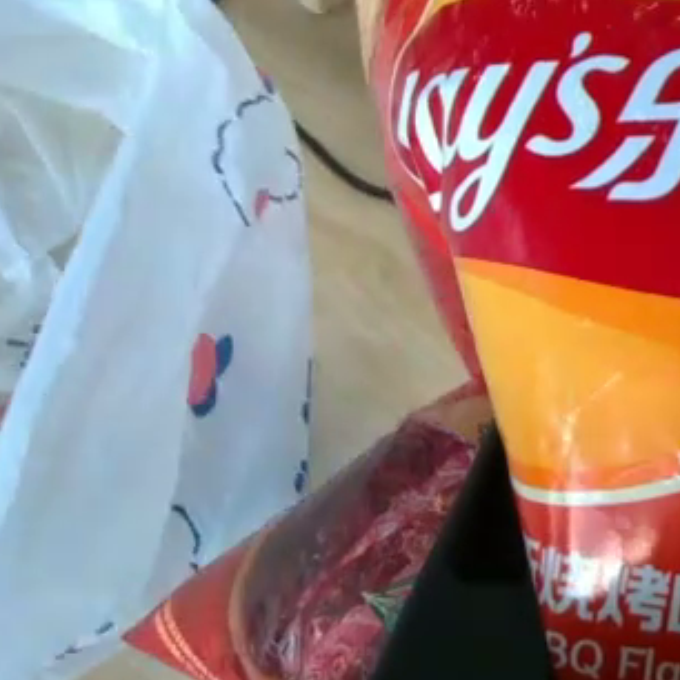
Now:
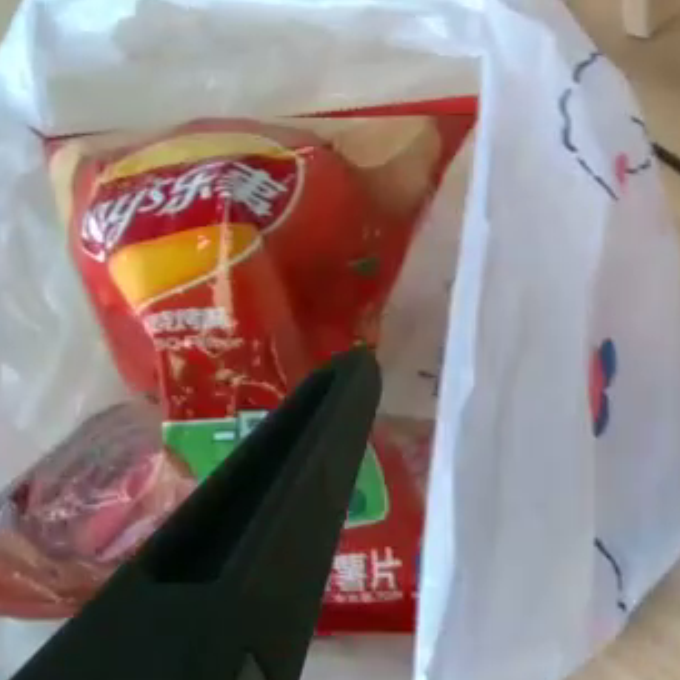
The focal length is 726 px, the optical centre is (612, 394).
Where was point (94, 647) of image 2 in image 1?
on the gripper
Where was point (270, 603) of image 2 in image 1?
on the gripper
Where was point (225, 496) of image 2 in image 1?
on the gripper
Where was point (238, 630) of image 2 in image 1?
on the gripper
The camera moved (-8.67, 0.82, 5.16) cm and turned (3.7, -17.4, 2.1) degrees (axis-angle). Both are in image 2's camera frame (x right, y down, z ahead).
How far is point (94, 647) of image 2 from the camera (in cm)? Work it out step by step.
In image 1: it moves with the camera, so can't triangulate
Depth by eye ≈ 6.6 cm
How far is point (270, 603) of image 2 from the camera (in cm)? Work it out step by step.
In image 1: it moves with the camera, so can't triangulate
Depth by eye ≈ 8.0 cm
